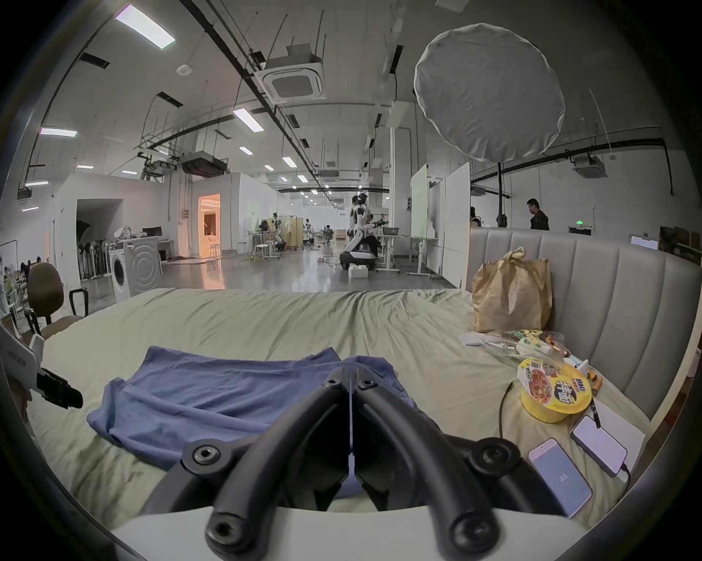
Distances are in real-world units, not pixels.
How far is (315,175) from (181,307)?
24.045 ft

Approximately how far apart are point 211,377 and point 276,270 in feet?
13.44

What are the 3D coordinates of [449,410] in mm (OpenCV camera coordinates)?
(177, 234, 300)

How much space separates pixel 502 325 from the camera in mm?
511

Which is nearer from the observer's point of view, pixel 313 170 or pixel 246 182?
pixel 246 182

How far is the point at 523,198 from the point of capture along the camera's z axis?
5.54 meters

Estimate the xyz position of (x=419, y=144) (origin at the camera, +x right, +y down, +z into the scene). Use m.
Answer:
(2.015, -4.043, 5.106)

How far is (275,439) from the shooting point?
0.05 m

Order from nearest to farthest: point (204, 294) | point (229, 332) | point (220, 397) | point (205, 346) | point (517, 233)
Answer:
1. point (220, 397)
2. point (205, 346)
3. point (229, 332)
4. point (517, 233)
5. point (204, 294)

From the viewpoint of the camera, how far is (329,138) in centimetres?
612.3

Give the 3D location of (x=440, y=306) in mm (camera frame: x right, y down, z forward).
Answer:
(369, 108, 802)

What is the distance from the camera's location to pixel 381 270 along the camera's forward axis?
4.10 meters

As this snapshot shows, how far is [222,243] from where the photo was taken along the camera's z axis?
618.4 cm

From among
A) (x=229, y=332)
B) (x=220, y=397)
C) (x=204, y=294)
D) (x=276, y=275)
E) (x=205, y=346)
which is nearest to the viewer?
(x=220, y=397)

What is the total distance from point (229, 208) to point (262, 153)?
7.458 feet

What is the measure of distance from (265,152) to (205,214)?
3.10 meters

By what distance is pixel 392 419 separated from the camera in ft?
0.20

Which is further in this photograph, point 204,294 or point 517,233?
point 204,294

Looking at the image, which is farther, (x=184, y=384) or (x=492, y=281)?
(x=492, y=281)

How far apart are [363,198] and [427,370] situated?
3.94 meters

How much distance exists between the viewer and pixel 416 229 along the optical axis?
13.176 ft

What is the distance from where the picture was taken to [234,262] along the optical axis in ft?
16.77

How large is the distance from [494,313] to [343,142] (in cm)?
766.6
